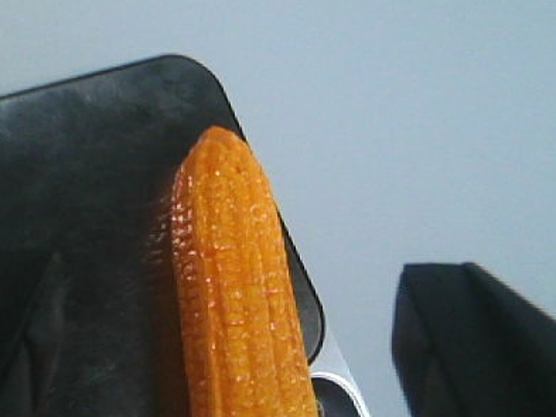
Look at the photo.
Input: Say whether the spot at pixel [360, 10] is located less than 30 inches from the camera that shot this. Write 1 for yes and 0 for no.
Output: 1
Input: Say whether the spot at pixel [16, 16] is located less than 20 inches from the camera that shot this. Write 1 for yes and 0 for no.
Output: 1
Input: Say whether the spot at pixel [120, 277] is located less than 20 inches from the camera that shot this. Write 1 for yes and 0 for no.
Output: 1
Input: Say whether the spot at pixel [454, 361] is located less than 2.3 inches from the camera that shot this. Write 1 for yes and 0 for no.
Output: 0
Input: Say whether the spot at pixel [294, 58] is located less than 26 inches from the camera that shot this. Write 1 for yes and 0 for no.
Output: 1
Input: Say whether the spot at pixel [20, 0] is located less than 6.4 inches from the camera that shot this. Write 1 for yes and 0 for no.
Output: 0
